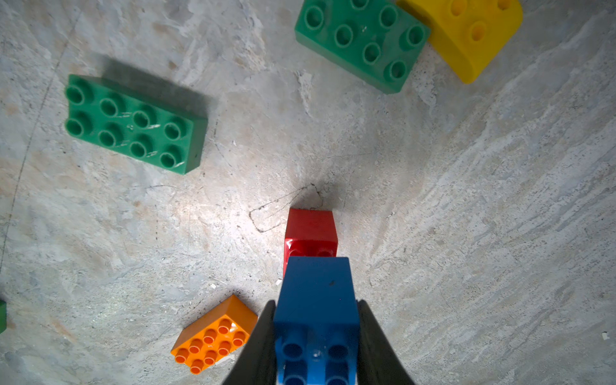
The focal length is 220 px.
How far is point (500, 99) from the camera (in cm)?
14.2
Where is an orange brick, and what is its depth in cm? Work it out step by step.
Position in the image: (210, 338)
Opposite edges: (201, 317), (227, 354)
Size in pixels = √((227 - 201)² + (354 - 317)²) = 45 px
Actual size ≈ 3.6 cm
Distance = focal length × actual size / size in pixels = 220 × 3.6 / 45 = 17.6 cm
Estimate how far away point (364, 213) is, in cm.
16.5
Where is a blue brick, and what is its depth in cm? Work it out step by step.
Position in the image: (315, 316)
Opposite edges: (273, 320), (359, 320)
Size in pixels = 359 - 273 = 86 px
Actual size ≈ 3.1 cm
Distance = focal length × actual size / size in pixels = 220 × 3.1 / 86 = 7.9 cm
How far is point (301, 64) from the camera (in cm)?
13.1
